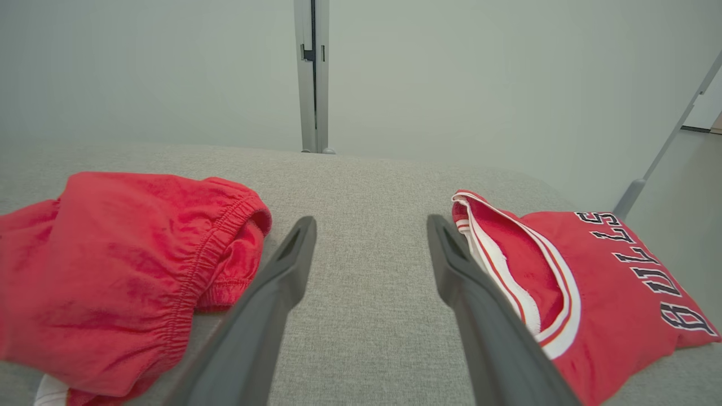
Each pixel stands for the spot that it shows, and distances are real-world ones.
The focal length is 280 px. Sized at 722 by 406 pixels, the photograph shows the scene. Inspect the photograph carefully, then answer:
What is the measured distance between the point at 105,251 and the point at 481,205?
301 mm

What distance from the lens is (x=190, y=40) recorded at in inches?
25.77

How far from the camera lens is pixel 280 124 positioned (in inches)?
30.08

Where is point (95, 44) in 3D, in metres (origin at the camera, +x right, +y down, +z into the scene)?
(-0.660, -0.391, 0.655)

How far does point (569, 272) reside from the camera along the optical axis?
0.230 m

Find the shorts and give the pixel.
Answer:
(113, 265)

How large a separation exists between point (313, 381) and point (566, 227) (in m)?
0.277

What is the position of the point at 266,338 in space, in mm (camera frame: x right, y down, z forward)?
(-23, 33, 66)

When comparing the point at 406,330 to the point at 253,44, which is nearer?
the point at 406,330

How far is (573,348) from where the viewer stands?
0.593ft

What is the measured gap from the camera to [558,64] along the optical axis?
665 mm

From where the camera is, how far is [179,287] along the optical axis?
6.64 inches

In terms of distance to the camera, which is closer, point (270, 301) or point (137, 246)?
point (270, 301)

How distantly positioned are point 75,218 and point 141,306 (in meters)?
0.069

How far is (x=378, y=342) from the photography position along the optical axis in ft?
0.646

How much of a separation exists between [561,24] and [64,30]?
1.195 metres

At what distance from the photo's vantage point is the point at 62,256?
14.1 cm

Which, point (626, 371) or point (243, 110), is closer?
point (626, 371)
